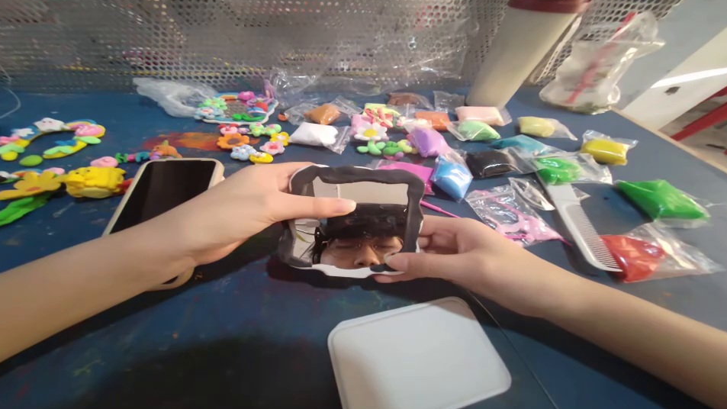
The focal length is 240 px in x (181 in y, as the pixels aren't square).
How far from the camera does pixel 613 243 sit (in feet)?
0.765

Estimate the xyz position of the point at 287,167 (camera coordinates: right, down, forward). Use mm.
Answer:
(-59, -38, 181)

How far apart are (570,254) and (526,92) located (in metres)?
0.447

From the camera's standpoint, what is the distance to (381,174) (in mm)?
180

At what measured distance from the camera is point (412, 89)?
44.0cm

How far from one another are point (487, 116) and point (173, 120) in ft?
1.593

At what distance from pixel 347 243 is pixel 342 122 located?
24.9cm

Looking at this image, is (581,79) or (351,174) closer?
(351,174)

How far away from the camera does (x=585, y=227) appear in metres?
0.246

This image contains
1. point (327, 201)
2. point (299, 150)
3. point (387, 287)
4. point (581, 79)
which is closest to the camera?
point (327, 201)

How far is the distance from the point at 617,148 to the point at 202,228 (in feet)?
1.591

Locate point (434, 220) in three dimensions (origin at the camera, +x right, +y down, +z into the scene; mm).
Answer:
(52, 15, 180)

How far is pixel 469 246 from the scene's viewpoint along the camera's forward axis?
164mm

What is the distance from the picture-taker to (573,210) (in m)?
0.261

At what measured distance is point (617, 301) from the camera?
15.2cm

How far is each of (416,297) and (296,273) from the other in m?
0.100

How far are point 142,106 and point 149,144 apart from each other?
155 millimetres

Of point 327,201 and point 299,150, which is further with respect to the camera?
point 299,150

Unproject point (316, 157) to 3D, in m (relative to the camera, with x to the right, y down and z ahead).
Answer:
(-0.061, -0.081, 0.307)

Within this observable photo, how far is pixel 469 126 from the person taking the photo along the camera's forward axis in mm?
334

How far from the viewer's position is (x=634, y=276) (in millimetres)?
215

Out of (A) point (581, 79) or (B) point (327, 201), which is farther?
(A) point (581, 79)

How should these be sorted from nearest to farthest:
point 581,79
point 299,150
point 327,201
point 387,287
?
1. point 327,201
2. point 387,287
3. point 299,150
4. point 581,79
